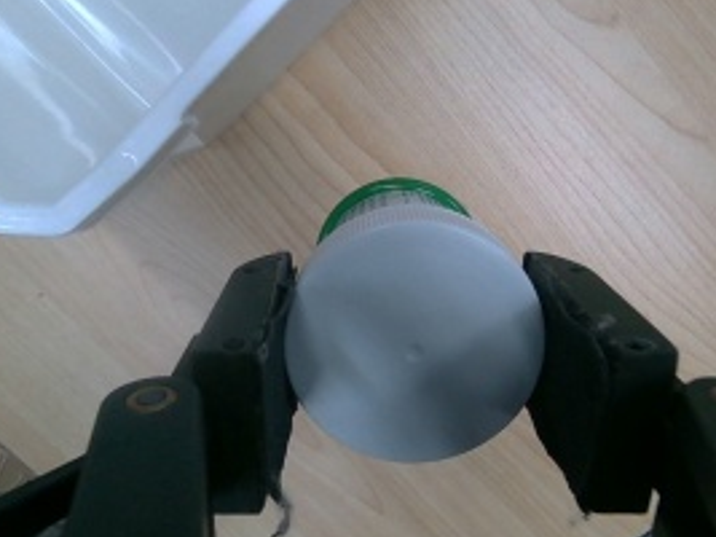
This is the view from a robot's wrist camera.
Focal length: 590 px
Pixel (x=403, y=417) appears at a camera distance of 90 millimetres.
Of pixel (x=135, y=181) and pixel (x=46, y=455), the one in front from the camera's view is pixel (x=135, y=181).
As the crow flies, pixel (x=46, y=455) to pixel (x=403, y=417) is 279 millimetres.
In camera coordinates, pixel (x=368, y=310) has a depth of 87 millimetres.
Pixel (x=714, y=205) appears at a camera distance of 255 millimetres.
